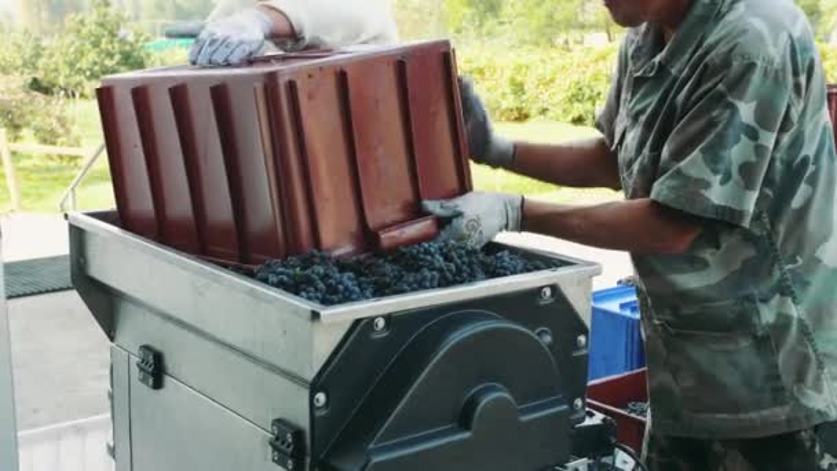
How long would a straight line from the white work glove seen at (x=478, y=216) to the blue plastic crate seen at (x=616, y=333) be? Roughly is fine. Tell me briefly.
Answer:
Roughly 1.7 m in a straight line.
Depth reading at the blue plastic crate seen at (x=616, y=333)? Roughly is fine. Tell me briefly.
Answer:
About 3.9 m.
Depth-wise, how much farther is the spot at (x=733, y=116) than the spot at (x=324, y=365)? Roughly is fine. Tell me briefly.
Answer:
Roughly 0.4 m.
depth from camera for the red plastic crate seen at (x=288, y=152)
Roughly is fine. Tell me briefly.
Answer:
Somewhere near 2.1 m.
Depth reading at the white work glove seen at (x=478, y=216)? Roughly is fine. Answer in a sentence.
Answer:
I'd estimate 2.3 m.
